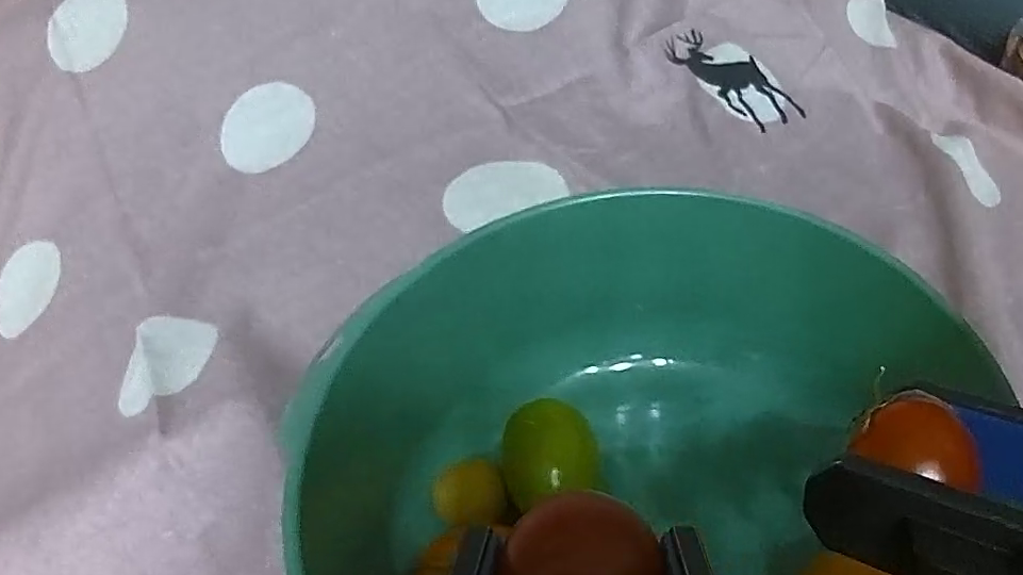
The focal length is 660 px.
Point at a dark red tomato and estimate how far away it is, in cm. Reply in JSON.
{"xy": [917, 434], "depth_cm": 10.5}
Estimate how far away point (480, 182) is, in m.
0.354
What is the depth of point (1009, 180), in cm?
39.5
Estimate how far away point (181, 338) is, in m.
0.278
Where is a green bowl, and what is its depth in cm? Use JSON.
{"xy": [722, 338], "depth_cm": 25.1}
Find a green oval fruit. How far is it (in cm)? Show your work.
Pixel: (549, 448)
Opposite edges: (501, 466), (593, 433)
Size in the image = sqrt((593 - 501)^2 + (466 - 433)^2) = 98 px
True size: about 3.3 cm
Depth = focal length * true size / size in the image = 660 * 3.3 / 98 = 22.2 cm
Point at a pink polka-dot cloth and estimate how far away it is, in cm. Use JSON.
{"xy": [35, 309], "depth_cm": 30.6}
